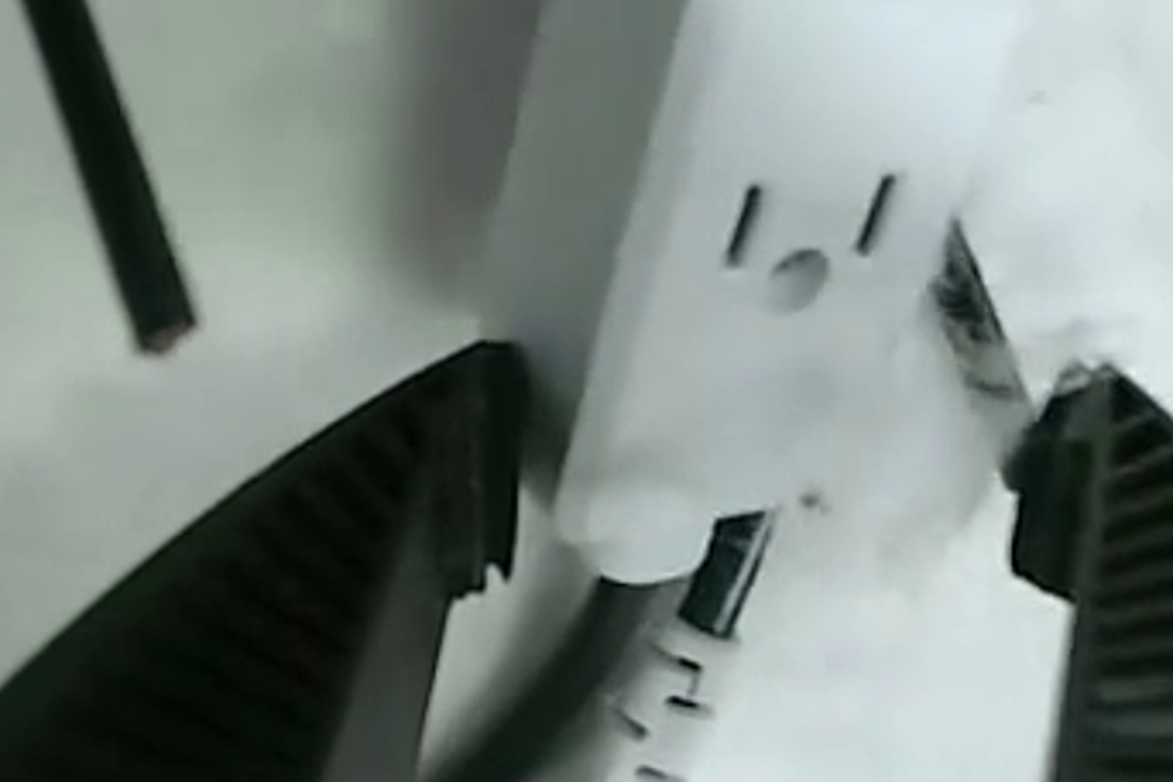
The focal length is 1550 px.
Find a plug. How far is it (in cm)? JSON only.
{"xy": [773, 49], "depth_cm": 10.6}
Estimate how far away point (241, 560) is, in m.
0.103
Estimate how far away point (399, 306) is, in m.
0.141
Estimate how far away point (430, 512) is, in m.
0.114
